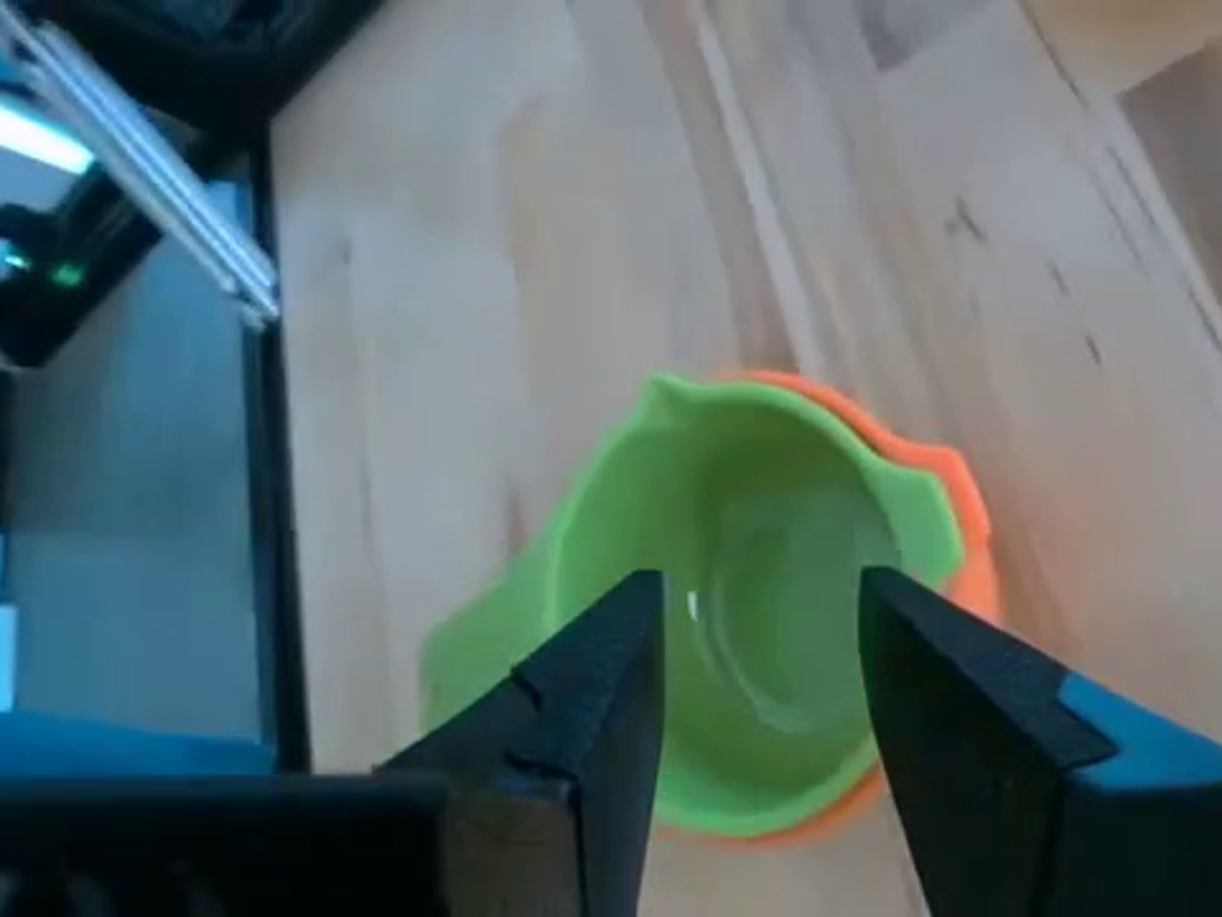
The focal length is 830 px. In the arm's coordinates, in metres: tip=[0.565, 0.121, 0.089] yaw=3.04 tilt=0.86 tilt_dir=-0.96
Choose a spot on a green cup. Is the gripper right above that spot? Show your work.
Green cup: pixel (737, 495)
Going straight down, the gripper lands at: (990, 631)
Error right in the picture ≈ -0.046 m
Error up in the picture ≈ 0.030 m
Picture right, in the arm's axes = (cos(yaw), sin(yaw)) = (cos(3.04), sin(3.04)) = (-0.995, 0.101)
Picture up, in the arm's axes = (-sin(yaw), cos(yaw)) = (-0.101, -0.995)
Move = error right · picture right + error up · picture up = -0.046 · (-0.995, 0.101) + 0.030 · (-0.101, -0.995) = (0.043, -0.034) m
New position = tip + move = (0.565, 0.121) + (0.043, -0.034) = (0.608, 0.087) m
Distance to move = √(0.043² + (-0.034)²) = 0.055 m
Lined up (within 0.02 m)? 0.055 ≥ 0.02, so no
